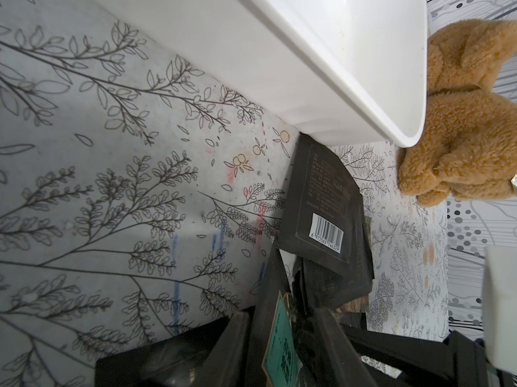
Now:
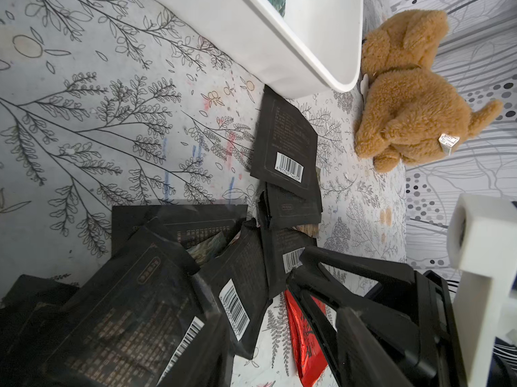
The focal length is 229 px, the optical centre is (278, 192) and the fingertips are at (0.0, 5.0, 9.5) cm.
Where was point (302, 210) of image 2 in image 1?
[348, 285]
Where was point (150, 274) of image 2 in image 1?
out of view
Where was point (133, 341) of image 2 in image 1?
out of view
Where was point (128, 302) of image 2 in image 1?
out of view
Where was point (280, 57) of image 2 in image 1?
[331, 110]
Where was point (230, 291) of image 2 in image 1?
out of view
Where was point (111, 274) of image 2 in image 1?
out of view
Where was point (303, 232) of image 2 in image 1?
[349, 313]
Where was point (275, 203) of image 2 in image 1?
[313, 288]
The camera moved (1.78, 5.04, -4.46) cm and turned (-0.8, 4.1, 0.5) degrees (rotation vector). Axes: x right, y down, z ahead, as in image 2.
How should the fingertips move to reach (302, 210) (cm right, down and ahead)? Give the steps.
Match in image 1: (348, 285)
Lens distortion: small
Corrected for the turn = (348, 285) rotated by (0.8, -4.1, -0.5) degrees = (331, 279)
Disparity in y = 279 - 210 = 69 px
Pixels from centre = 279 - 192 = 87 px
Depth = (focal length * move down - pixels from centre * move ahead) / disparity = (229 * 5.04 - 87 * (-4.46)) / 69 = (1154.16 - (-388.02)) / 69 = 1542.18 / 69 = 22.4 cm
Right of the camera ~ 2.4 cm
Down from the camera ~ 1.6 cm
From the fingertips = (right, down, depth) - fingertips = (2.4, 1.6, 22.4) - (0.0, 5.0, 9.5) = (2.4, -3.4, 12.9) cm
Is that point where the fingertips would close? no
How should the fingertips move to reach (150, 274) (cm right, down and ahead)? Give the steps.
Match in image 1: out of view, so can't triangulate
Estimated depth ~ 13.2 cm
Right of the camera ~ -7.4 cm
Down from the camera ~ 4.4 cm
From the fingertips = (right, down, depth) - fingertips = (-7.4, 4.4, 13.2) - (0.0, 5.0, 9.5) = (-7.4, -0.6, 3.7) cm
Is that point where the fingertips would close? no
